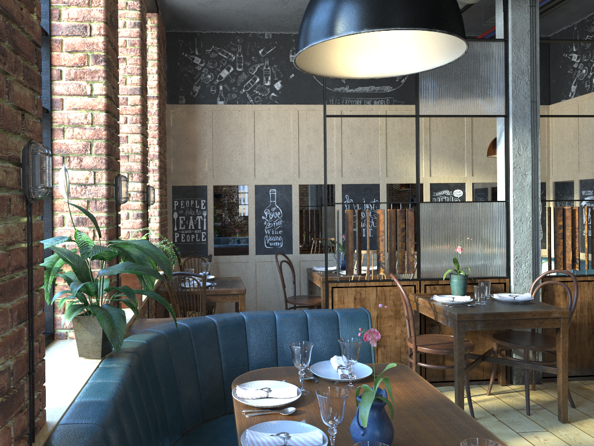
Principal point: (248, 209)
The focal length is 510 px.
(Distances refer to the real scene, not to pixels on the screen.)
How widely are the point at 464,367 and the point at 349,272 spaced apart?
3.32 ft

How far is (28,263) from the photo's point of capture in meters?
1.26

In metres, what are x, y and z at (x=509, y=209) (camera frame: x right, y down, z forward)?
(2.03, 0.00, 3.98)

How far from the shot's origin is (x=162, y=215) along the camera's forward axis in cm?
489

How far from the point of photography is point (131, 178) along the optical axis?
3510mm

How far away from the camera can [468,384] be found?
336cm

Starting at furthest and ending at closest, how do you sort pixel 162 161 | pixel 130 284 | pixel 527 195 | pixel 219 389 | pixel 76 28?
1. pixel 162 161
2. pixel 527 195
3. pixel 130 284
4. pixel 219 389
5. pixel 76 28

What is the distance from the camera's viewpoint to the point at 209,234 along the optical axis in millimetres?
5555

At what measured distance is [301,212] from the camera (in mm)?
5641

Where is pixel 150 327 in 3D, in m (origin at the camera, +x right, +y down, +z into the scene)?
(-0.50, 0.61, 2.64)

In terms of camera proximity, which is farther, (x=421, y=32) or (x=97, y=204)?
(x=97, y=204)

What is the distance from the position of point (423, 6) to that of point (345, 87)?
4444mm

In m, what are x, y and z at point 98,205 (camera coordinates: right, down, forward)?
(-0.67, -0.02, 2.30)

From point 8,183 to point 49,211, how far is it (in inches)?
46.2

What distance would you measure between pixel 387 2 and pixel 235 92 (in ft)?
14.2

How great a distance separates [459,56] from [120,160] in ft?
8.04

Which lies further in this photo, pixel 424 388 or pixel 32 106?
pixel 424 388

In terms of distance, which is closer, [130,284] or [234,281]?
[130,284]

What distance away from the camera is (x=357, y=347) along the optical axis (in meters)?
2.05

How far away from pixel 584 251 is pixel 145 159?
463 cm

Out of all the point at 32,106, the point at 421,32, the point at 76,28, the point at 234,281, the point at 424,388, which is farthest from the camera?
the point at 234,281

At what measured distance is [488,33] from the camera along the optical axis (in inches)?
227

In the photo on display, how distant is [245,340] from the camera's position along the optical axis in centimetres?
269
